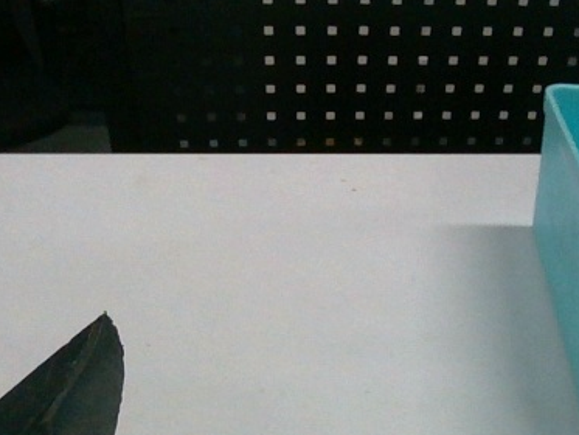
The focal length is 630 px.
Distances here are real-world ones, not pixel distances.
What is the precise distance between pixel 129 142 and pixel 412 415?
598mm

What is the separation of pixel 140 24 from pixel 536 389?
60.9cm

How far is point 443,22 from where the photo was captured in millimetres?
722

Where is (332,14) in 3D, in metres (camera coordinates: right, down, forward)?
(0.050, -0.235, 0.722)

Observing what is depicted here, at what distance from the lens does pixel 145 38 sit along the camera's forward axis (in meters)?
0.751

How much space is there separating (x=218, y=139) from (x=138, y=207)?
0.850 feet

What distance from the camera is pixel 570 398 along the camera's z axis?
1.009 ft

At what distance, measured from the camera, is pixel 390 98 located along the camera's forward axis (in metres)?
0.769

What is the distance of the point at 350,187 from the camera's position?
2.108 feet

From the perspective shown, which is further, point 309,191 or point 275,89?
point 275,89

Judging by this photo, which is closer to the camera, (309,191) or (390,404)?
(390,404)

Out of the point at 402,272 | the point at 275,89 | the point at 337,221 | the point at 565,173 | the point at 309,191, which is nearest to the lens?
the point at 565,173

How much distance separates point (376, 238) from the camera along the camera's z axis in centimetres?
45.2

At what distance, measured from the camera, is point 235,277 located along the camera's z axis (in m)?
0.403

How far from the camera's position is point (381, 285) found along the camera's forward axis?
0.389 metres

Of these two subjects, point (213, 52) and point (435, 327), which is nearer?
point (435, 327)

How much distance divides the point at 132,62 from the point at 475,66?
0.413 meters

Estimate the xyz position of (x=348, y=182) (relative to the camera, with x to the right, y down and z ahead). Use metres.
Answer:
(0.062, -0.037, 0.656)

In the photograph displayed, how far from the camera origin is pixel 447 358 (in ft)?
1.100

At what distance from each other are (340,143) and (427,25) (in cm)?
18.0

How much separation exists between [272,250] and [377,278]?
79 millimetres

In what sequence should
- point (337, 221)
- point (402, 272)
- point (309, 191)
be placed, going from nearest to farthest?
point (402, 272), point (337, 221), point (309, 191)

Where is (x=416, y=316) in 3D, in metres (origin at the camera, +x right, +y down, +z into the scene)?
(0.074, 0.057, 0.364)
